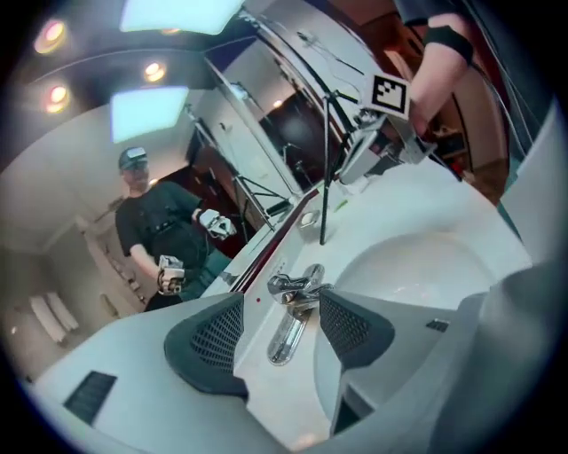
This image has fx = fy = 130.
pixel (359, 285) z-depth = 25.8 cm
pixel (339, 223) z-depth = 49.9 cm
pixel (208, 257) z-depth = 78.1 cm
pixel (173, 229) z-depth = 65.4 cm
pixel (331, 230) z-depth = 49.4 cm
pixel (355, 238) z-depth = 38.2 cm
